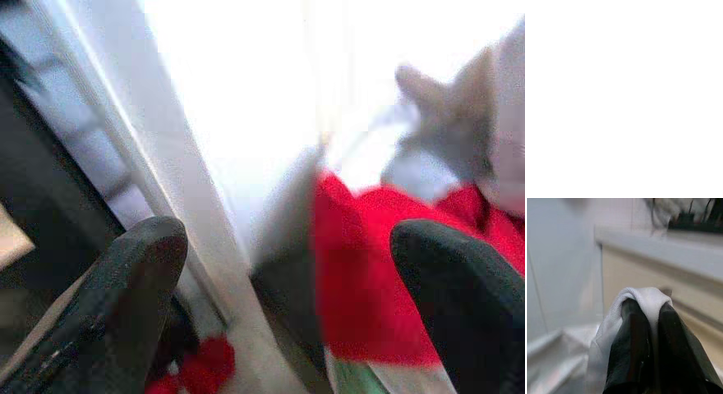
camera to the white garment at <642, 296> distance pls
Give it in mm. Format: JSON Answer: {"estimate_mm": 85}
camera to the spot at <550, 320> distance pls
Give it in mm. Format: JSON Answer: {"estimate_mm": 472}
camera to the spot at <598, 358> distance pls
Give it in mm. Format: JSON Answer: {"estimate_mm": 90}
camera to the spot at <614, 282> distance pls
Give it in mm. Format: JSON Answer: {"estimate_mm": 384}
camera to the spot at <705, 260> distance pls
Give it in mm. Format: JSON Answer: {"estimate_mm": 176}
camera to the spot at <584, 211> distance pls
Give it in mm. Format: JSON Answer: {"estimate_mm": 411}
